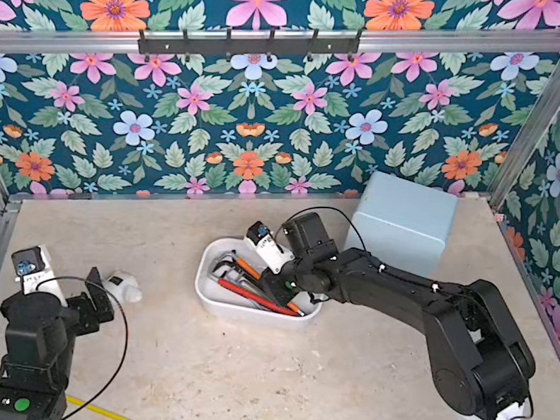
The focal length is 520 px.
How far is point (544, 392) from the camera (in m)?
0.93
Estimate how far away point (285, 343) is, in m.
0.99
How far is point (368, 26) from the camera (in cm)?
94.9
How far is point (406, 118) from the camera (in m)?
1.11
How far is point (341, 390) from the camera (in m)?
0.93
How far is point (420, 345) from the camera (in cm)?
98.6
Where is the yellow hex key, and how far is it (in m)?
(75, 401), 0.913 m
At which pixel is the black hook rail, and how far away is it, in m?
(197, 42), 0.934 m
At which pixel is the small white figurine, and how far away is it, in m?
(123, 284), 1.028 m
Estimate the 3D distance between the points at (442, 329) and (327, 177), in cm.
71.5
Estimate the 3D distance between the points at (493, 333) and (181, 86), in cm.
72.5
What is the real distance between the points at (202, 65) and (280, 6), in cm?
18.2
